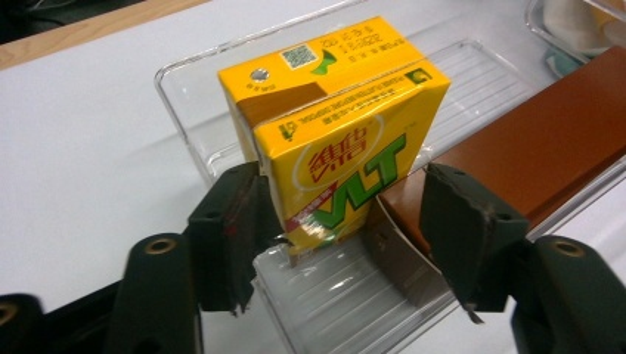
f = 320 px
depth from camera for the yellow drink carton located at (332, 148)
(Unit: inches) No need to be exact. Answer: 4 in
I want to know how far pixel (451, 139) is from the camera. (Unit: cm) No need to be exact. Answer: 23 cm
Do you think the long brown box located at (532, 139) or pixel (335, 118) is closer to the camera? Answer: pixel (335, 118)
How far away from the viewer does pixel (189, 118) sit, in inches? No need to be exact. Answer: 10 in
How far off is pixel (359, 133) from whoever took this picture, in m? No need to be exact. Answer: 0.10 m
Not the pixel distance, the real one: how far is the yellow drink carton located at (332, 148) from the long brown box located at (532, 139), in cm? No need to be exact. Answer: 11 cm
